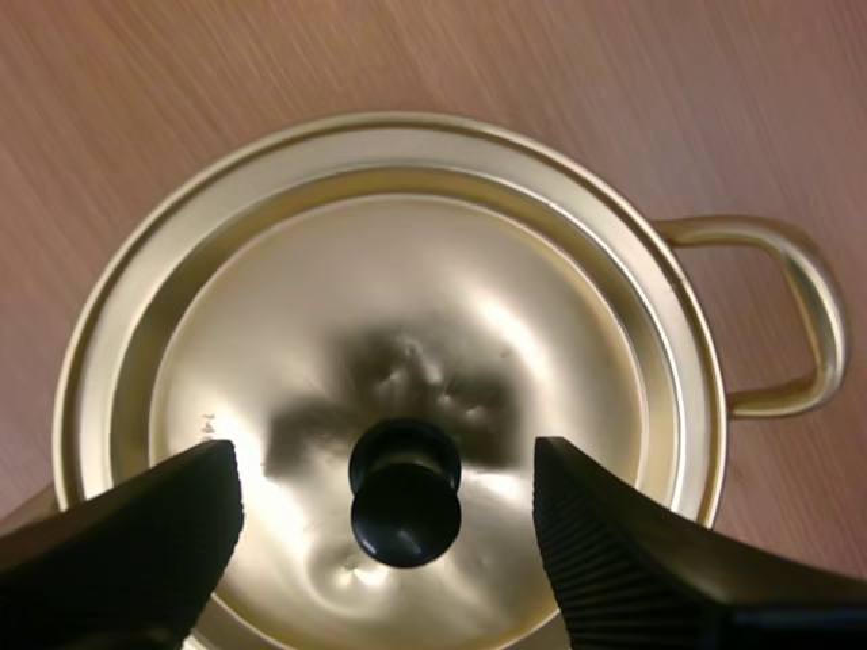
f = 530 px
The physical width of the black knob located at <404, 463> comes out to 2.1 centimetres.
Tip to tip, the black knob located at <404, 463> measures about 3.4 centimetres.
Of the black knob located at <404, 463> and the lid located at <366, 271>, the one with the larger depth is the lid.
